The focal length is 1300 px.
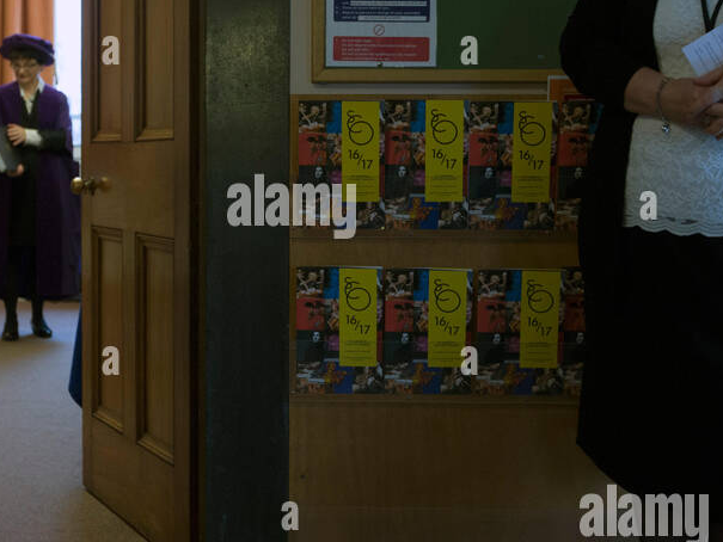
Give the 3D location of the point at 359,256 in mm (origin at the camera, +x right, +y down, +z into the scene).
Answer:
(-6, -29, 2570)

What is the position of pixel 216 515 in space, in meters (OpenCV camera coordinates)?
(-0.29, 0.48, 2.55)

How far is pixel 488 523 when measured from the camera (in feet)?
8.50

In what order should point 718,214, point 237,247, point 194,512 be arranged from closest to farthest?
point 718,214
point 237,247
point 194,512

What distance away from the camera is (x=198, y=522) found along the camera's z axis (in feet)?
9.78

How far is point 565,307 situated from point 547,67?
47 cm

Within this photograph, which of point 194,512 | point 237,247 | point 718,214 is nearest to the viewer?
point 718,214

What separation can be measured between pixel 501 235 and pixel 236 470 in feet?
2.28

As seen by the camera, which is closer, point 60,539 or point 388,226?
point 388,226

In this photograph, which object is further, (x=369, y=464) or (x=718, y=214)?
(x=369, y=464)

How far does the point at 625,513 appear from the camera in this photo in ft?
8.50

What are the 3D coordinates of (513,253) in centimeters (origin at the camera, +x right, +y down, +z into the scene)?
(30, -3, 257)

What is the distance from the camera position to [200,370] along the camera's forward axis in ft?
9.55

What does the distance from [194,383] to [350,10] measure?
3.11 feet

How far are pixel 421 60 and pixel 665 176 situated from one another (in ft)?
2.04

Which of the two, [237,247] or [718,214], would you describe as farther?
[237,247]

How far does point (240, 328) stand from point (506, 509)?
0.63 m

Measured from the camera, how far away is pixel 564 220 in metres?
2.56

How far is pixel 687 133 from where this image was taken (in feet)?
6.85

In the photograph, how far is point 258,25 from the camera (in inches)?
98.3

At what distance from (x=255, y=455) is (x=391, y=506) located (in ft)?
0.95

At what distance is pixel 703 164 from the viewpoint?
81.7 inches

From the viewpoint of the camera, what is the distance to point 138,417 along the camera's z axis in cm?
333
